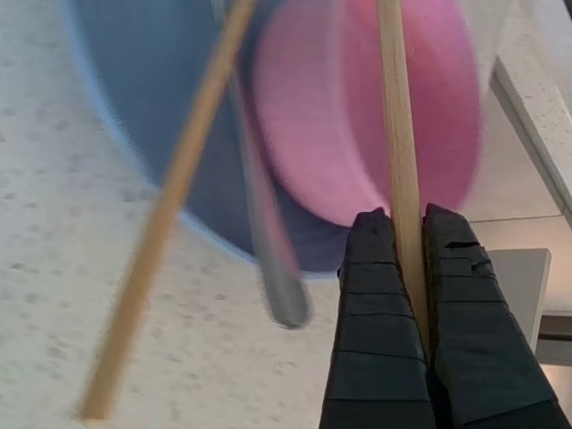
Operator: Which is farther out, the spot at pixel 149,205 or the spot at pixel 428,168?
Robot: the spot at pixel 428,168
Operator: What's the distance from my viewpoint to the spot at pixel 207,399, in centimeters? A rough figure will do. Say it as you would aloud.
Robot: twenty centimetres
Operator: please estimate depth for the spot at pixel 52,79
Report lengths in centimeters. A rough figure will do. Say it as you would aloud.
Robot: eighteen centimetres
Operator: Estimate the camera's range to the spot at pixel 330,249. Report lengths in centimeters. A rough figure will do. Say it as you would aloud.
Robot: twenty-one centimetres
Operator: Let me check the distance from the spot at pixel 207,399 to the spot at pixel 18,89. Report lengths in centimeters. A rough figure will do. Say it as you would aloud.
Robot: twelve centimetres
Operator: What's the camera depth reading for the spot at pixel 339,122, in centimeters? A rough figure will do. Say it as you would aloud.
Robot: seventeen centimetres
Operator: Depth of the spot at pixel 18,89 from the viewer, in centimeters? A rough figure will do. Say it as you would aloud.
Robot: seventeen centimetres
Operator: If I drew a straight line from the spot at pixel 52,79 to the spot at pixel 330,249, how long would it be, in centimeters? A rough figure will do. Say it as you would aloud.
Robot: eleven centimetres
